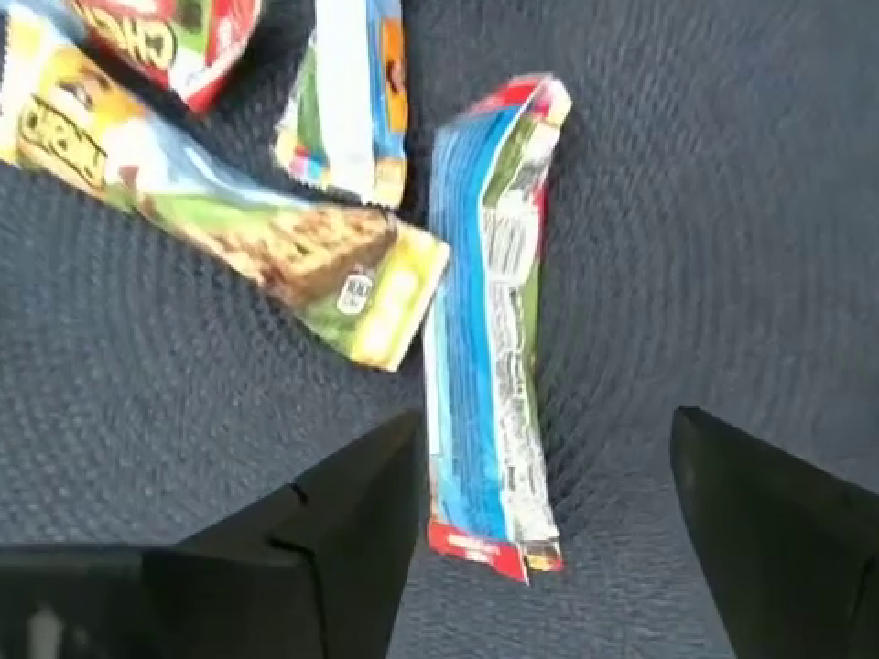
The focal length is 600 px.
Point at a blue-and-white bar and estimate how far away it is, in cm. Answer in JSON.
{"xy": [486, 330], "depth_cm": 15.0}
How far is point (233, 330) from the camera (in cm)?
17.6
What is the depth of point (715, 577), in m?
0.09
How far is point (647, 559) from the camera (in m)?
0.18
